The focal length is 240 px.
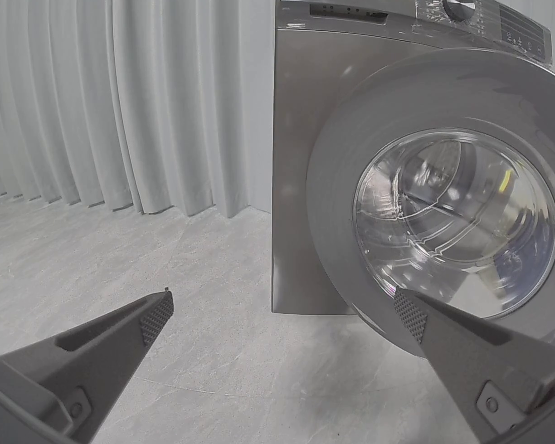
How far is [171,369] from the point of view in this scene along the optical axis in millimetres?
555

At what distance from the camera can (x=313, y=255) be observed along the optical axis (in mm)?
537

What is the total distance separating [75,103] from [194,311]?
1.015 m

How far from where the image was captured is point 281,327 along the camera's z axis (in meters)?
0.679

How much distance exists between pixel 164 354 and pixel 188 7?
114.0 cm

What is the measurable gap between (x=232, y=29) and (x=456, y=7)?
72.6 cm

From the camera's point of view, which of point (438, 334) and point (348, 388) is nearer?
point (438, 334)

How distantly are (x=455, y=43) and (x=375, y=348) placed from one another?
0.735 metres

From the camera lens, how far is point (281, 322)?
27.20 inches

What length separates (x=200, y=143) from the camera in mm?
944

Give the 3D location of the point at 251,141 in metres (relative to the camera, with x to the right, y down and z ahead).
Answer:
(-0.106, -0.320, 0.910)

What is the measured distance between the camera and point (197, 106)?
0.849 m

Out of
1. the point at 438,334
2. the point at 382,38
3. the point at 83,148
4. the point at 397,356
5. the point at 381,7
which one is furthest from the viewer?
the point at 83,148

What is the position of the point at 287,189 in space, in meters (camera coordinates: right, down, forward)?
(0.018, -0.059, 0.437)

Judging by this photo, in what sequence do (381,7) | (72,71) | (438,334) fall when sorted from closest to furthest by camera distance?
(438,334)
(381,7)
(72,71)

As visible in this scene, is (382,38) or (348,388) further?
(348,388)

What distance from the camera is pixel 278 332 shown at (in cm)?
66.4

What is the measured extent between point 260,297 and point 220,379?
0.278 metres

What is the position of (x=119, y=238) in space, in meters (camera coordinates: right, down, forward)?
(-0.688, 0.095, 0.934)

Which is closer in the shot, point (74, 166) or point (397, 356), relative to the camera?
point (397, 356)

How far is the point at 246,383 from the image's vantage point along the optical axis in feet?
1.797

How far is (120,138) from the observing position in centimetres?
82.7

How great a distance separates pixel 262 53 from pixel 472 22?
0.656 meters
